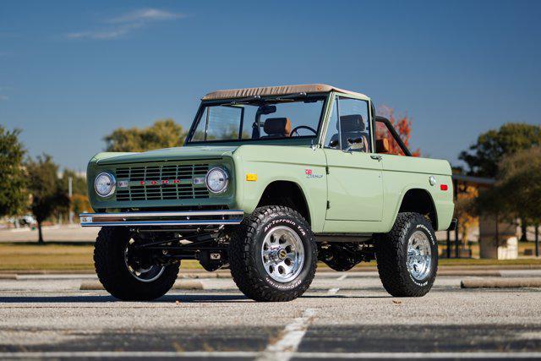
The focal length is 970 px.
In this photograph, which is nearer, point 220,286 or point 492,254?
point 220,286

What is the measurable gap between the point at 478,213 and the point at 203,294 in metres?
33.7

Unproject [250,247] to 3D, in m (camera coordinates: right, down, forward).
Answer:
(-0.20, 0.68, 9.84)

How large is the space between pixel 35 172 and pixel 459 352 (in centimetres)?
7160

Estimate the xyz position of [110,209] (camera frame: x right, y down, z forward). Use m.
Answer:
(-1.82, 0.33, 10.98)

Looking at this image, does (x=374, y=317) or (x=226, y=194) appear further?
(x=226, y=194)

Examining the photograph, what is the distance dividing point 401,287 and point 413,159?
1.77m

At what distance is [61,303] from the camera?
1087 centimetres

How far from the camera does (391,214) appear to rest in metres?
12.0

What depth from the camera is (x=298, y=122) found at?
11688 mm

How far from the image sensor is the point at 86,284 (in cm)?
1490

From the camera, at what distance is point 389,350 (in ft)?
20.4

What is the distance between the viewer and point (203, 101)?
12.7 meters

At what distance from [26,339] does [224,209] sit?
11.5ft

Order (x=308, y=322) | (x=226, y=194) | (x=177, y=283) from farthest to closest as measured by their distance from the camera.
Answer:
(x=177, y=283) → (x=226, y=194) → (x=308, y=322)

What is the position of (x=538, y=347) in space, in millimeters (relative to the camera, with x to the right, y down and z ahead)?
(1774, 1106, 6383)

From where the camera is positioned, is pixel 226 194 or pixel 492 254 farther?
pixel 492 254

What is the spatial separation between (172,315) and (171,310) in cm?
59

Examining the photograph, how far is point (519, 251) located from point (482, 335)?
58.1 m

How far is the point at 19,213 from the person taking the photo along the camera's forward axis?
186ft

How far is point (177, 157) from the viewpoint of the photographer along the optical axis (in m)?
10.3

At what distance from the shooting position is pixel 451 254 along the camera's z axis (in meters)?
53.0

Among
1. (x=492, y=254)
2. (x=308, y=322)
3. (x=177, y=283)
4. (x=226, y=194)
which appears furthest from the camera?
(x=492, y=254)
